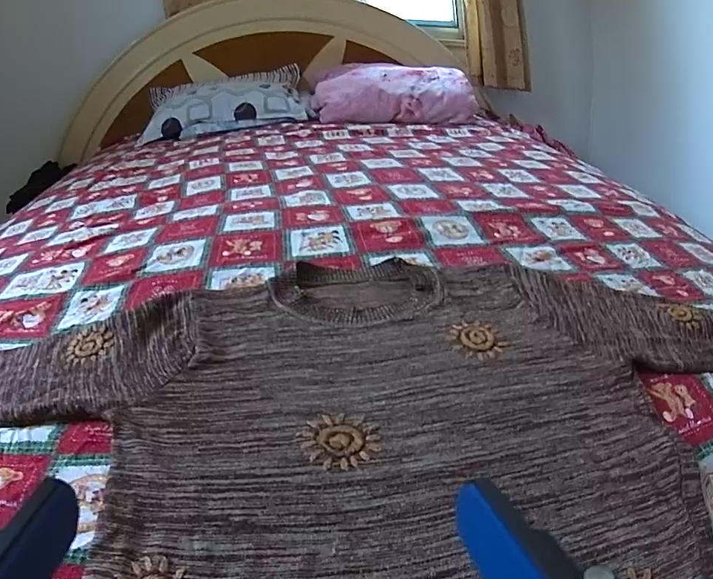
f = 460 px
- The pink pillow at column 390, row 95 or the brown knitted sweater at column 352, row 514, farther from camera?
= pink pillow
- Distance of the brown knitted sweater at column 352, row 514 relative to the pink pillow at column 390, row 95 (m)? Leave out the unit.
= 1.44
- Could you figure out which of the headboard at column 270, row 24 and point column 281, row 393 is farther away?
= headboard at column 270, row 24
